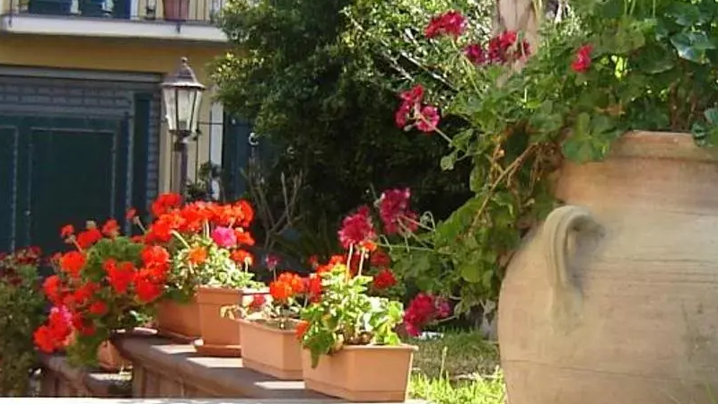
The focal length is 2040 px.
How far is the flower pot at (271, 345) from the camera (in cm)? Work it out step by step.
Edge pixels: (239, 349), (302, 349)
Actual size ≈ 28.8 cm
Size in the image = 302 - 239 = 63 px
Depth = focal length × actual size / size in the image = 2040 × 28.8 / 63 = 932.6 cm
